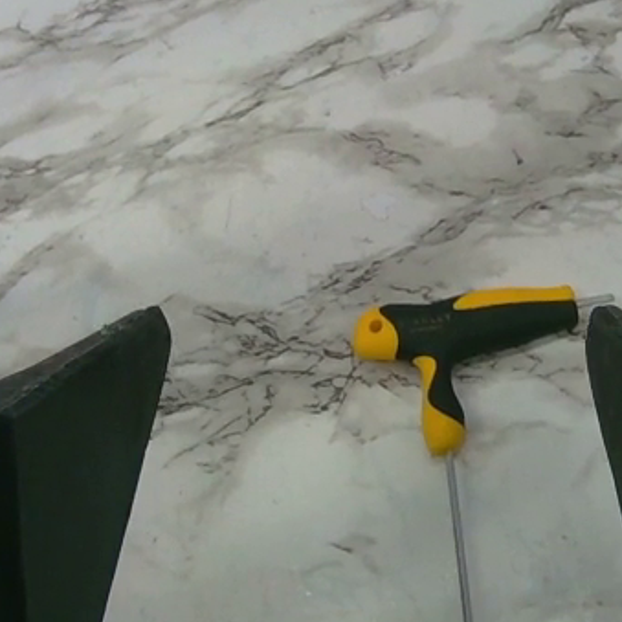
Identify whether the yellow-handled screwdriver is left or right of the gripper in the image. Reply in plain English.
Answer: Right, I think.
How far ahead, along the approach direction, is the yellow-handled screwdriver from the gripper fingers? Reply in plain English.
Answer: 5.1 cm along the approach axis.
